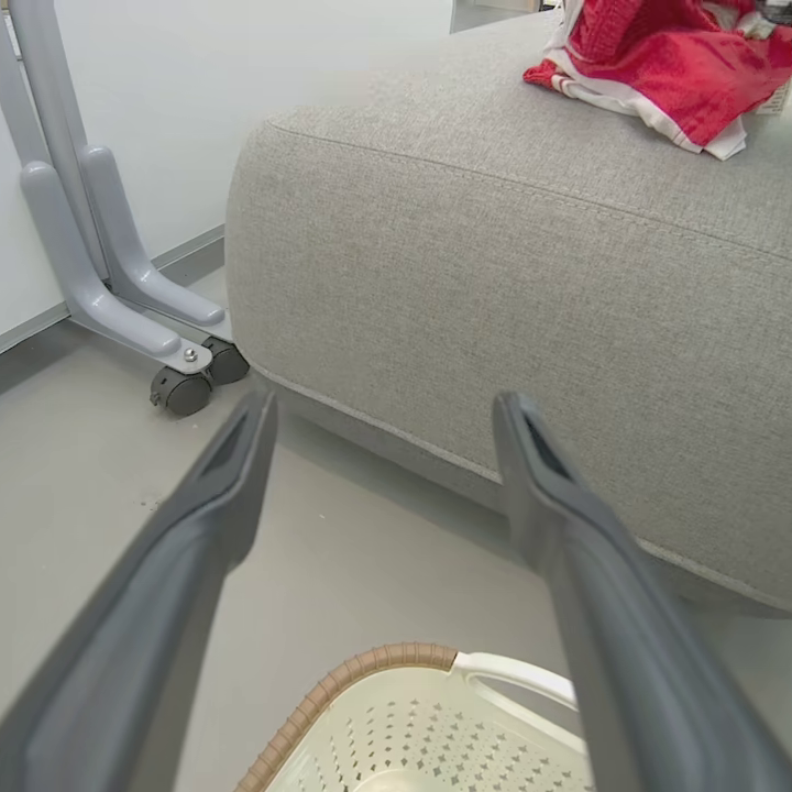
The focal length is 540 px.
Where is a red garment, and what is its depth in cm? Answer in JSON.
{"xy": [655, 45], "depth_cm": 31.8}
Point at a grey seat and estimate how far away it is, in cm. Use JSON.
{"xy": [767, 320], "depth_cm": 28.2}
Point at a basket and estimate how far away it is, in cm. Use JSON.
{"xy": [399, 727], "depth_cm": 31.4}
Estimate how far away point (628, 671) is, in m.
0.062
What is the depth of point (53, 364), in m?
0.653
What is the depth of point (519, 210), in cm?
32.5
